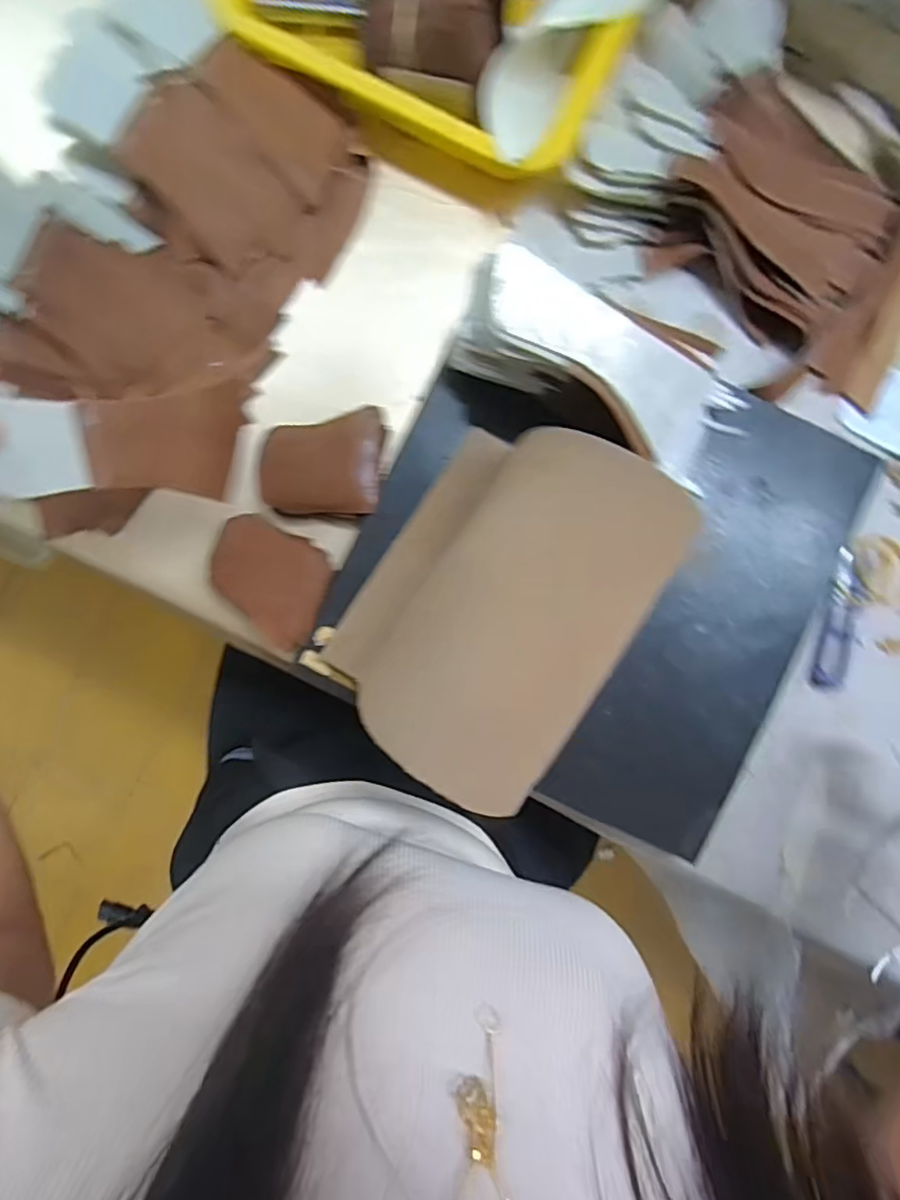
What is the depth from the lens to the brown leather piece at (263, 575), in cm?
41.0
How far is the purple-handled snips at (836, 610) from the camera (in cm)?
42.4
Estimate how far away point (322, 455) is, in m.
0.404
